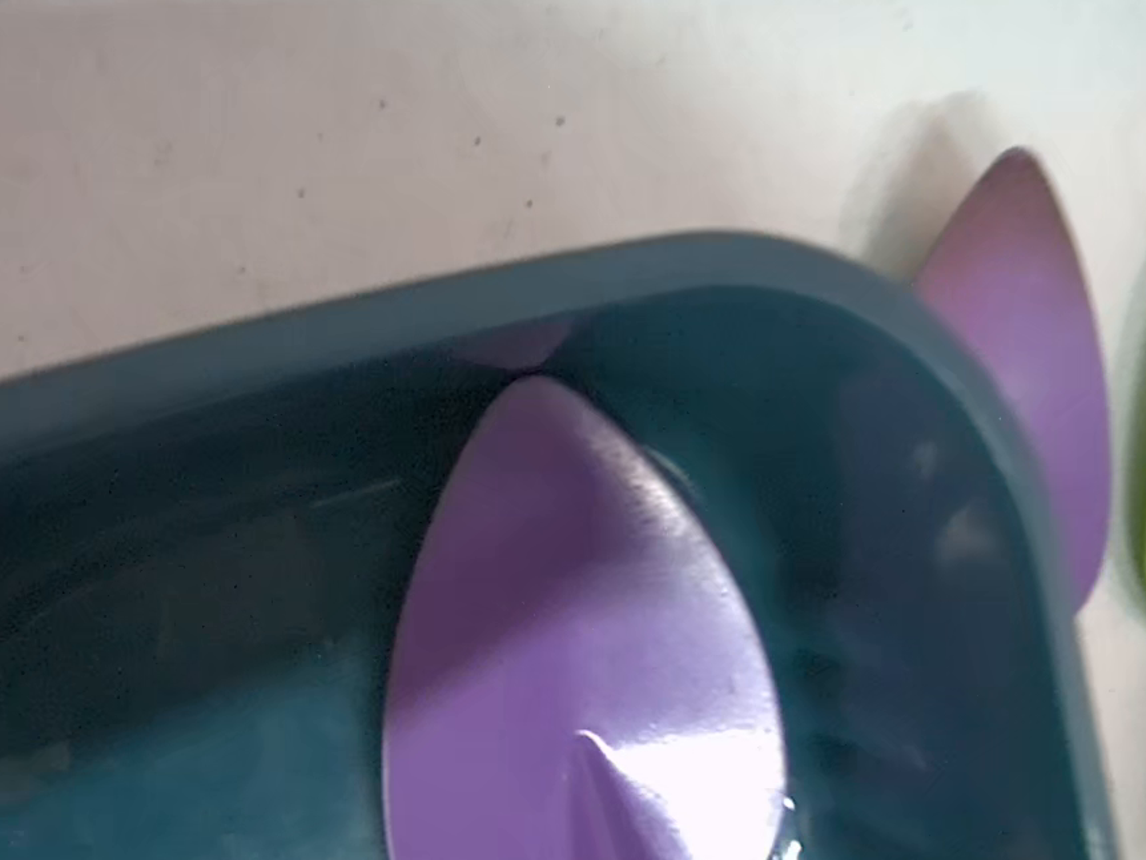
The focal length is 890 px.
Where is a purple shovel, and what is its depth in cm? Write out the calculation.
Pixel: (586, 742)
Edges: (387, 843), (773, 839)
Size in pixels = √((773 - 387)² + (843 - 839)²) = 386 px
Physical size ≈ 6.9 cm
Distance = focal length · physical size / size in pixels = 890 · 6.9 / 386 = 15.9 cm
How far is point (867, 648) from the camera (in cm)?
15.3
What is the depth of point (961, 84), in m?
0.188
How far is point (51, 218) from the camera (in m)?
0.126
